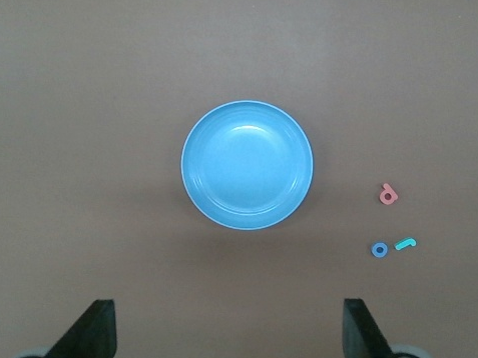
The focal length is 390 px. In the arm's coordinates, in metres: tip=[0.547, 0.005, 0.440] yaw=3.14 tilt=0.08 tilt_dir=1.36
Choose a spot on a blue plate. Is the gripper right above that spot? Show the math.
Blue plate: pixel (248, 161)
Where the gripper would land: (253, 152)
Offset right in the image ≈ -0.008 m
Offset up in the image ≈ -0.013 m
Image right, in the arm's axes = (cos(yaw), sin(yaw)) = (cos(3.14), sin(3.14)) = (-1.000, 0.002)
Image up, in the arm's axes = (-sin(yaw), cos(yaw)) = (-0.002, -1.000)
Move = offset right * image right + offset up * image up = -0.008 * (-1.000, 0.002) + (-0.013) * (-0.002, -1.000) = (0.008, 0.013) m
New position = tip + move = (0.547, 0.005) + (0.008, 0.013) = (0.555, 0.018) m
Distance to move = sqrt(0.008^2 + 0.013^2) = 0.015 m
Lined up (within 0.02 m)? 0.015 < 0.02, so yes
